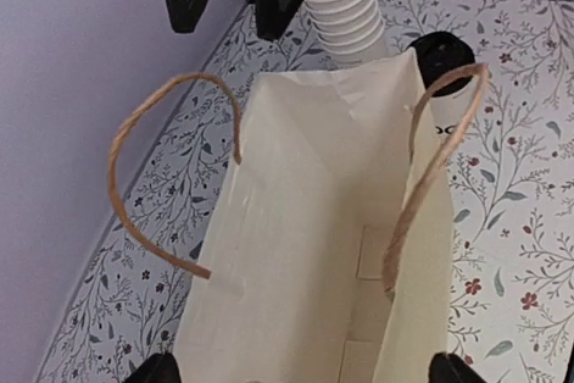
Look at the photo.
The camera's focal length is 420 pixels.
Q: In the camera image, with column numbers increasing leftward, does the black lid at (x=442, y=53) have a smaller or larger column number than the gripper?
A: smaller
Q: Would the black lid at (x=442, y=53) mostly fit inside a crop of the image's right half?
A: yes
